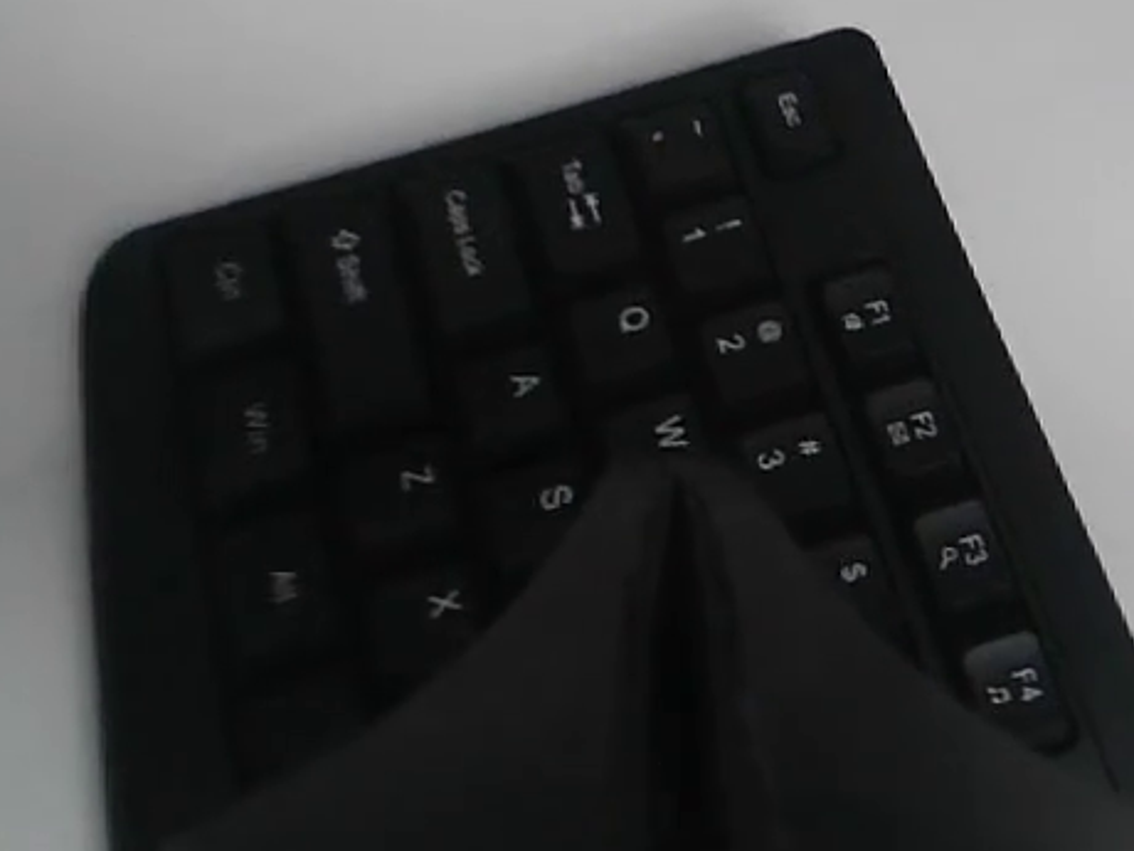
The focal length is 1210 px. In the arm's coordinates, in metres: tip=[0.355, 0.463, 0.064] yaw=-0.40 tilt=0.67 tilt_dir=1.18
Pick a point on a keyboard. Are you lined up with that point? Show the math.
Keyboard: pixel (368, 378)
Spot straight below the gripper: (659, 632)
Gap right in the image ≈ -0.046 m
Gap up in the image ≈ 0.036 m
Image right, in the arm's axes = (cos(yaw), sin(yaw)) = (cos(-0.40), sin(-0.40)) = (0.921, -0.389)
Image up, in the arm's axes = (-sin(yaw), cos(yaw)) = (0.389, 0.921)
Move = gap right × image right + gap up × image up = -0.046 × (0.921, -0.389) + 0.036 × (0.389, 0.921) = (-0.028, 0.051) m
Target = tip + move = (0.355, 0.463) + (-0.028, 0.051) = (0.327, 0.514) m
Distance to move = √((-0.028)² + 0.051²) = 0.058 m
Lined up (within 0.02 m)? 0.058 ≥ 0.02, so no
